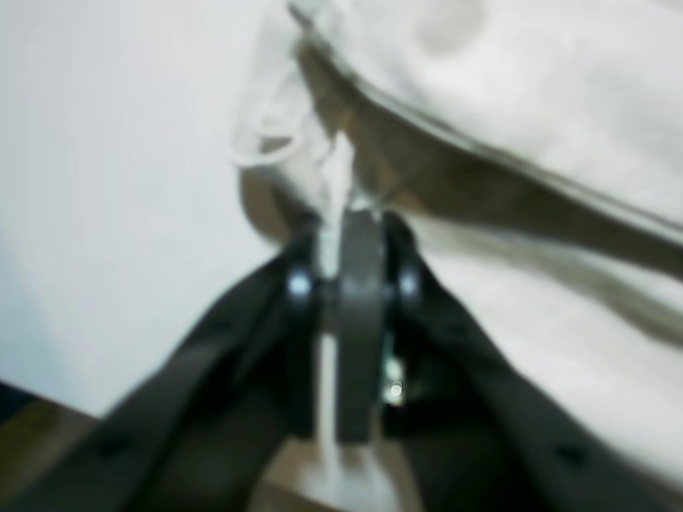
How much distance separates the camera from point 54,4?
0.128 metres

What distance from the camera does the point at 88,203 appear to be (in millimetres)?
133

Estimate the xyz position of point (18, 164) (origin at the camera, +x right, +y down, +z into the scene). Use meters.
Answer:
(-0.082, -0.023, 0.137)

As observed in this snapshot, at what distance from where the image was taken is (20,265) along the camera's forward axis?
142mm

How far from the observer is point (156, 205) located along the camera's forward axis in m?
0.129

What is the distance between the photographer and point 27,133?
5.33 inches

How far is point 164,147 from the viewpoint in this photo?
126 millimetres

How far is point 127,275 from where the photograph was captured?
133 millimetres

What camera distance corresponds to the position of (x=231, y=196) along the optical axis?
4.87 inches

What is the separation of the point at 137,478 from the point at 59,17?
117 mm

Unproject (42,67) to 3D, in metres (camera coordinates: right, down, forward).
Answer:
(-0.072, -0.045, 0.132)

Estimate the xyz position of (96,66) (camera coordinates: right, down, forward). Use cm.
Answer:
(-5.7, -4.4, 12.8)

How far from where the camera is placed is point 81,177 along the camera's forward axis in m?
0.133
